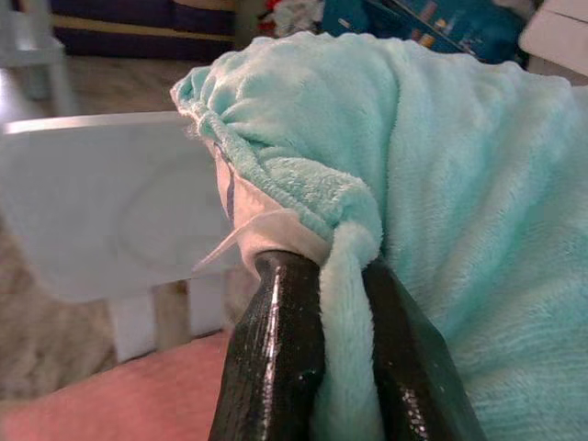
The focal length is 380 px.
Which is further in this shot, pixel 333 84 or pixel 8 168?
pixel 8 168

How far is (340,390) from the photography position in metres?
0.057

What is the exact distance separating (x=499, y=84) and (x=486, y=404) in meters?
0.111

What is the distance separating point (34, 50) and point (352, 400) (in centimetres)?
141.6

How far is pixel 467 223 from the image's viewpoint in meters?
0.098

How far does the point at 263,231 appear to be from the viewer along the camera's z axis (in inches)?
3.27

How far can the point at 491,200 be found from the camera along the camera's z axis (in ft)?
0.328

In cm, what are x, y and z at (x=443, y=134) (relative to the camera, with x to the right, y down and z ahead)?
(4.5, -2.7, 11.6)

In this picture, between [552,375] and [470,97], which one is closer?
[552,375]

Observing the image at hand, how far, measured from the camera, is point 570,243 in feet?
0.280

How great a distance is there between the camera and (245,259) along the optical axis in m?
0.090

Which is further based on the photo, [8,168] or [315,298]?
[8,168]

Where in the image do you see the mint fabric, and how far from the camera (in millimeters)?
(459,193), 102 millimeters

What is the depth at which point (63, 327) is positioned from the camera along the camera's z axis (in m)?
0.879

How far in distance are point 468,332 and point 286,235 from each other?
0.146 feet

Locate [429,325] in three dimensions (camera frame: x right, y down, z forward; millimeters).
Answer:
(23, 19, 67)

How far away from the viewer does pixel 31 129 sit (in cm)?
30.6

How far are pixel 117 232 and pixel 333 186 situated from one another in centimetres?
36.2
